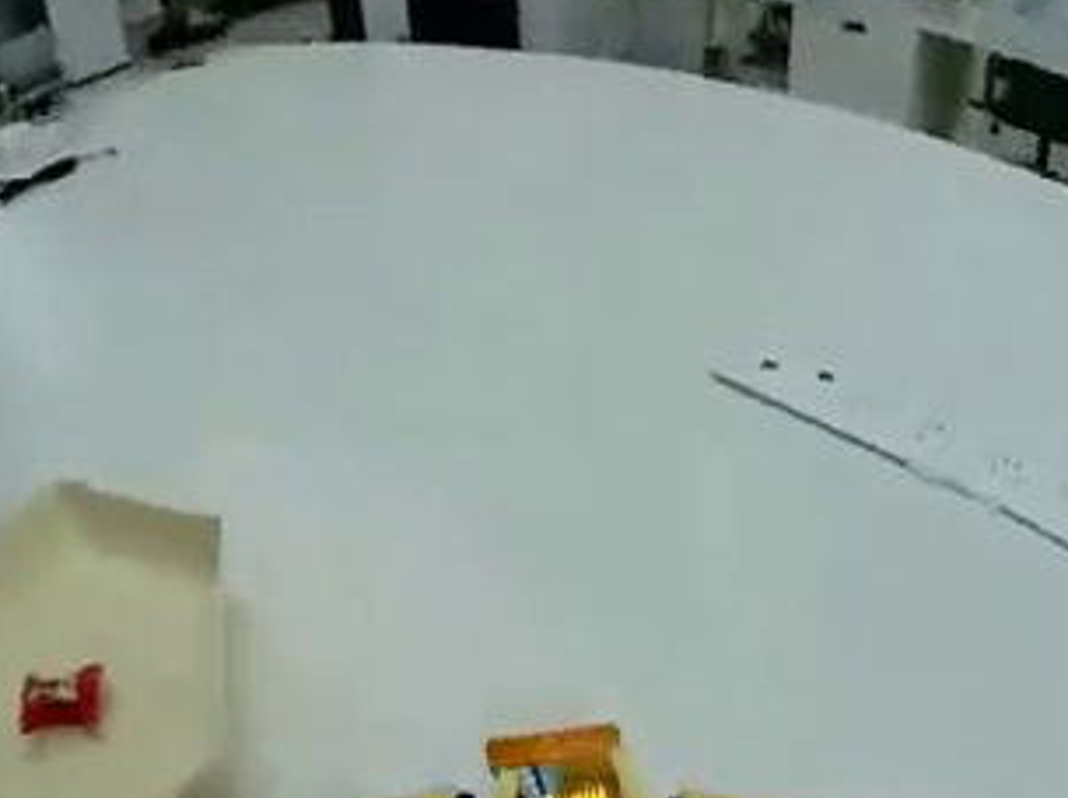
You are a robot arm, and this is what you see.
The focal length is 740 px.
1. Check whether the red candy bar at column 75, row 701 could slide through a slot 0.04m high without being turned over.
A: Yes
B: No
A
